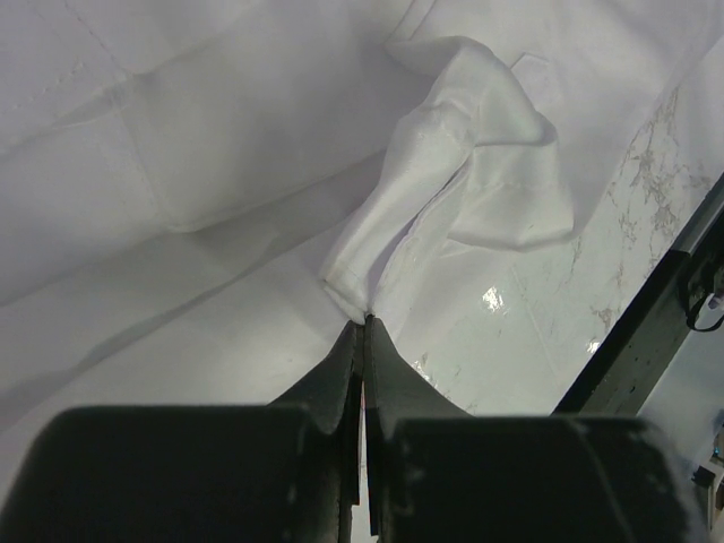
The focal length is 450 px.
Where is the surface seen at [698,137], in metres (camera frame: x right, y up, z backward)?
(0.277, 0.114, -0.368)

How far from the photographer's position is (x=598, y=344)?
36.6 centimetres

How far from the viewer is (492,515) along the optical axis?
1.14 inches

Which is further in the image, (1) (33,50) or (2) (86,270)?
(2) (86,270)

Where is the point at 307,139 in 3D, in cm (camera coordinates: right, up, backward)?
(-2.2, 4.7, -15.7)

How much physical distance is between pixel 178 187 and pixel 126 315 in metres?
0.043

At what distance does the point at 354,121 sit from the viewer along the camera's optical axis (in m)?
0.166

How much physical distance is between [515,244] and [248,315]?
11.1 cm

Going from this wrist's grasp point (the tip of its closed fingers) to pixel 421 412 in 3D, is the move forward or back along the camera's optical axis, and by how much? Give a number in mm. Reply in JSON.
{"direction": "back", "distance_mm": 76}

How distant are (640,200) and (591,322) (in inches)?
3.97

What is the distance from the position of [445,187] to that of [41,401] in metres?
0.144

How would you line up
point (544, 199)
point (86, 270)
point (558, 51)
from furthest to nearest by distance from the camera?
point (558, 51) → point (544, 199) → point (86, 270)

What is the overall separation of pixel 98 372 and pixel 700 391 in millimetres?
742

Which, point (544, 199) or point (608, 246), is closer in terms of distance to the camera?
point (544, 199)

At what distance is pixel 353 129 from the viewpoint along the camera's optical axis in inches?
6.55

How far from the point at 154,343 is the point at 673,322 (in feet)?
1.605

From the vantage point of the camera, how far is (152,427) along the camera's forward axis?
0.033m

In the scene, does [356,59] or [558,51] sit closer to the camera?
[356,59]

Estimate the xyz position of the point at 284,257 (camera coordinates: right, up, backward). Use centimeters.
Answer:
(-3.1, 0.6, -16.6)

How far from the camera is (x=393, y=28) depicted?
0.528 ft

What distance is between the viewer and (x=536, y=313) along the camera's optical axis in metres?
0.291

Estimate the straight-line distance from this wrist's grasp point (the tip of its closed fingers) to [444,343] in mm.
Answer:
102

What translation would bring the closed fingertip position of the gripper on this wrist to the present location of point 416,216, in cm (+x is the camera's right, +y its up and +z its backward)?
(1.8, 3.8, -0.3)

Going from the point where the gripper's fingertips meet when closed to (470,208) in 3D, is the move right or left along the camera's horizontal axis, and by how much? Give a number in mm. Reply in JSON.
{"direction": "right", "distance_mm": 41}

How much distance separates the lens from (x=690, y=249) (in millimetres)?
431

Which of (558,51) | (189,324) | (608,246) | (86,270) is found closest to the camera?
(86,270)

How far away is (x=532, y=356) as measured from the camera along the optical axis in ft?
0.997
